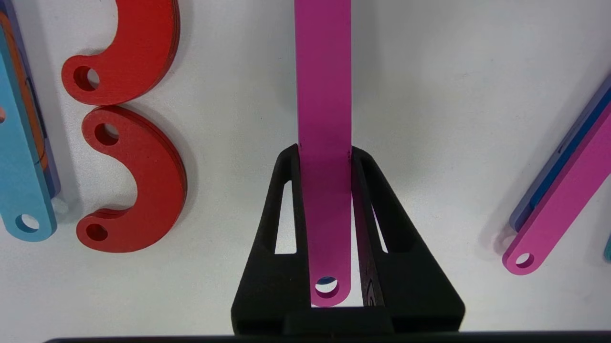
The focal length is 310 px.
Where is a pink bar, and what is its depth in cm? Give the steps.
Position in the image: (323, 95)
Edge pixels: (298, 153), (351, 153)
Span in pixels = 351 - 298 = 53 px
Real span ≈ 2.0 cm
Distance from the camera = focal length · real span / span in pixels = 310 · 2.0 / 53 = 11.7 cm
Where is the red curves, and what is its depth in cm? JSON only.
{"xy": [139, 176], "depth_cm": 13.5}
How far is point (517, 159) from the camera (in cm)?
14.9
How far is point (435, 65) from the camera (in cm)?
13.1
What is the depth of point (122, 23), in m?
0.114
